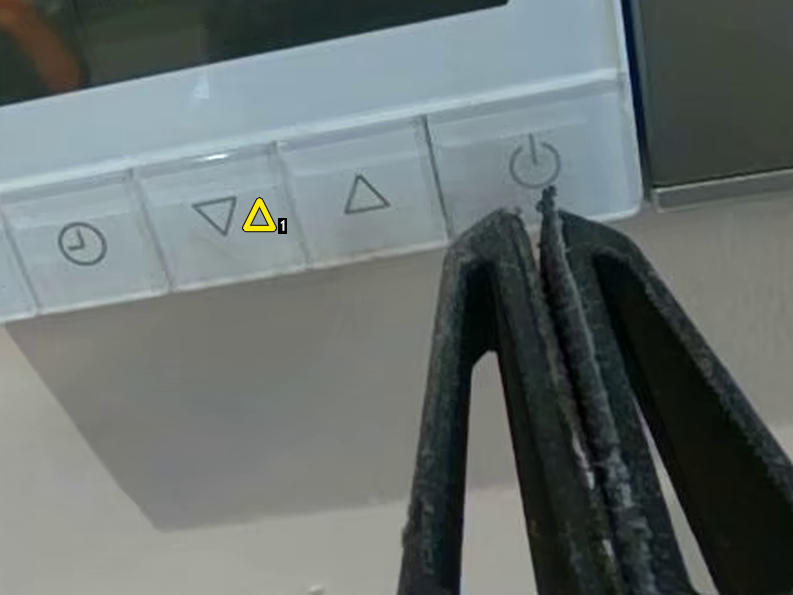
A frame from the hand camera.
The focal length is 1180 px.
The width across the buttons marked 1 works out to 0.6 inches.
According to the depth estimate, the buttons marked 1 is 4.9 inches from the camera.
